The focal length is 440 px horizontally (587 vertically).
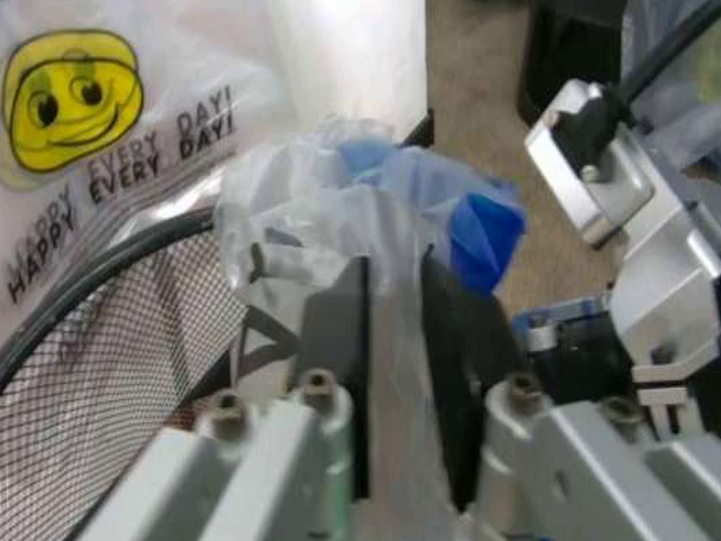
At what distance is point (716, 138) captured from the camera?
598mm

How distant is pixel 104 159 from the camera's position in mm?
369

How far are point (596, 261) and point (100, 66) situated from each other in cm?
63.6

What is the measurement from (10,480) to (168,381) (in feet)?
0.662

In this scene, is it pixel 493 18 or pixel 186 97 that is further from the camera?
pixel 493 18

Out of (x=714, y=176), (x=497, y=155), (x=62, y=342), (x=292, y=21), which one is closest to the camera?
(x=62, y=342)

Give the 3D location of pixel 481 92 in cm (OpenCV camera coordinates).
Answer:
(24.5, -26.9, 90.4)

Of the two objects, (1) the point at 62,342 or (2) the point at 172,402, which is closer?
(1) the point at 62,342

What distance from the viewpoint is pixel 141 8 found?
0.327 metres

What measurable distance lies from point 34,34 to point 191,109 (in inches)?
4.38

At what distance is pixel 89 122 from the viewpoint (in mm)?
351

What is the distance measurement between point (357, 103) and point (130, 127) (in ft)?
1.123

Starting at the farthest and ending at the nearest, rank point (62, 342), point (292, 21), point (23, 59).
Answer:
point (292, 21) → point (62, 342) → point (23, 59)

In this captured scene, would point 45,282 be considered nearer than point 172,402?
Yes

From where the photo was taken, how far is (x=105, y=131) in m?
0.358

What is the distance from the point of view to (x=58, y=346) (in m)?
0.358

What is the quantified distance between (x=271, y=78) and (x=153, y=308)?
20.8 centimetres

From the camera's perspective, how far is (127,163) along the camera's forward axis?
0.377 metres

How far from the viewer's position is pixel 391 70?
0.678 meters

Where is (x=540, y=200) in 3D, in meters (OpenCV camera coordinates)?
(0.295, -0.086, 0.729)

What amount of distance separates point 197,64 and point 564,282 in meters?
0.527

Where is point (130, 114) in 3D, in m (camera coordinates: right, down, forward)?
(-0.186, -0.095, 0.358)

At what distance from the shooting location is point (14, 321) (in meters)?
0.326
